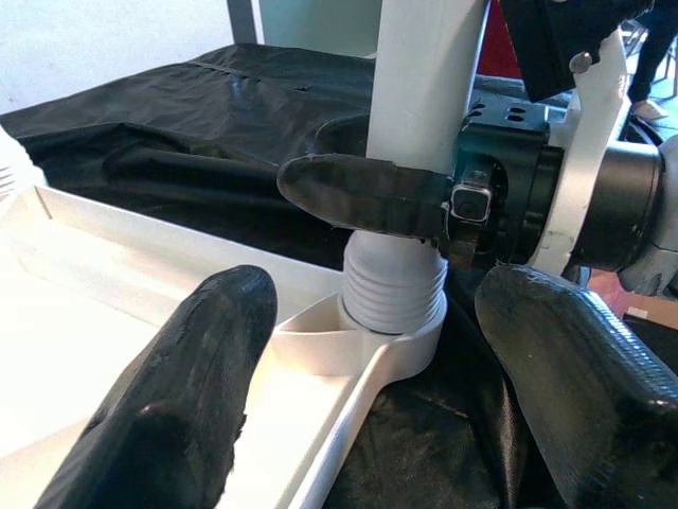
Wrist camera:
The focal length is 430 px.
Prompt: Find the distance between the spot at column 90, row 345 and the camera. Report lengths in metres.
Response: It's about 0.223 m away.

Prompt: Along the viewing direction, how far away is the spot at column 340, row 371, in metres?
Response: Roughly 0.203 m.

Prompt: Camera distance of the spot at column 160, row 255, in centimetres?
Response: I'd estimate 26.6 cm.

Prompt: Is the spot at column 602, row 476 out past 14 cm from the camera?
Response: no

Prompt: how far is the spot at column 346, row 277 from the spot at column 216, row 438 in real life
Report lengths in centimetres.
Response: Around 13.8 cm.

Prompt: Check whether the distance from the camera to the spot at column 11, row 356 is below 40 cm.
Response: yes

